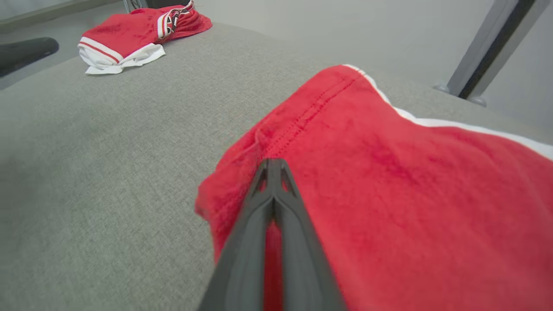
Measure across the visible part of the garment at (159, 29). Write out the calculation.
Actual span ≈ 21.4 cm
Endpoints: (80, 55), (202, 15)
Apparent span = √((202 - 80)² + (55 - 15)²) = 128 px
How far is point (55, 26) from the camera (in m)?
1.695
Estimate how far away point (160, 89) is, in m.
0.243
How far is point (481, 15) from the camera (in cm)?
36.6
